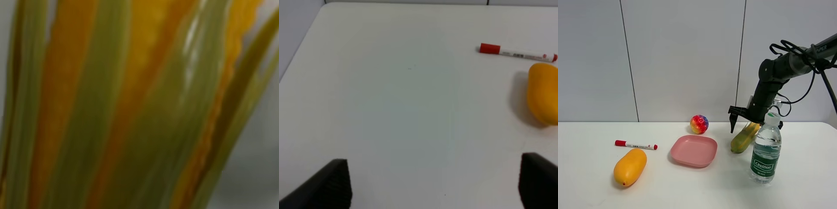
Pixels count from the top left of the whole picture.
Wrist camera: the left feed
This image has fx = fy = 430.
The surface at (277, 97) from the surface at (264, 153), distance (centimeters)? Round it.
approximately 2 centimeters

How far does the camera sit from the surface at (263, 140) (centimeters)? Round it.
approximately 14 centimeters

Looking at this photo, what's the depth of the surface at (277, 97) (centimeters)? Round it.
approximately 14 centimeters

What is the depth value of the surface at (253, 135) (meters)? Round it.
approximately 0.14 meters

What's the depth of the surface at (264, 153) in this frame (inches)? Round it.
approximately 6 inches

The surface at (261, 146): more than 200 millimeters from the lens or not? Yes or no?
no

